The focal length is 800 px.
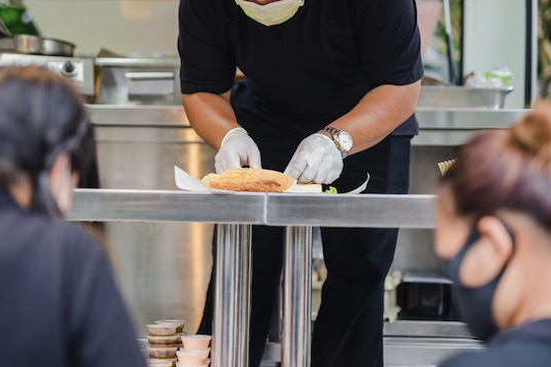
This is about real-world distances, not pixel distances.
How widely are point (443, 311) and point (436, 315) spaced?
4 centimetres

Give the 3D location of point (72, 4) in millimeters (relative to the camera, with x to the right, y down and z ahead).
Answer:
(-1055, -931, 4119)

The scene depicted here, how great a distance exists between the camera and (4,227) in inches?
33.6

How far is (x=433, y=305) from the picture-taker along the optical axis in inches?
123

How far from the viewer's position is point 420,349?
9.70 feet

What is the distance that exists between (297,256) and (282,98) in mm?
803

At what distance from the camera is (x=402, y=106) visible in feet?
7.28

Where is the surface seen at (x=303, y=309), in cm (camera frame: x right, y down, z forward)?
(6, 26, 167)

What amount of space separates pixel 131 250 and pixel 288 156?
1101 mm

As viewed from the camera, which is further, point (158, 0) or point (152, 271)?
point (158, 0)

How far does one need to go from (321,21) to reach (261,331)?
2.94 ft

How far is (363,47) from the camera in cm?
223

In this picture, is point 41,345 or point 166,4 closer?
point 41,345

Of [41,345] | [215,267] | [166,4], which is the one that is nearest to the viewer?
[41,345]

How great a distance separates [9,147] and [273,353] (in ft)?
7.23

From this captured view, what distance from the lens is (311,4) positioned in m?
2.17

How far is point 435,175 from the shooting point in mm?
3299

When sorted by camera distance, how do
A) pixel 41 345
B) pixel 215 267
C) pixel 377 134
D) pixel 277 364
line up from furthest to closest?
pixel 277 364 → pixel 377 134 → pixel 215 267 → pixel 41 345

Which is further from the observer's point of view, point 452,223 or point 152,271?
point 152,271

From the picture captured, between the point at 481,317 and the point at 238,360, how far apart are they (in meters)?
0.81

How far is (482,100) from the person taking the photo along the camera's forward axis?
3121mm

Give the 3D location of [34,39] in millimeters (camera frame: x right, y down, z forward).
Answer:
(-1030, -616, 3376)

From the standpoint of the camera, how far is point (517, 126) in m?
0.95
